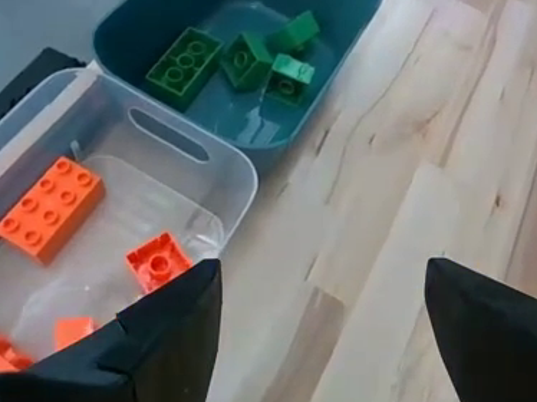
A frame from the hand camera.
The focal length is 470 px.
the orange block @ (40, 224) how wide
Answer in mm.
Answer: around 38 mm
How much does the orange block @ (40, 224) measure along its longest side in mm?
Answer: around 63 mm
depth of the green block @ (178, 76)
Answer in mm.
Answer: around 363 mm
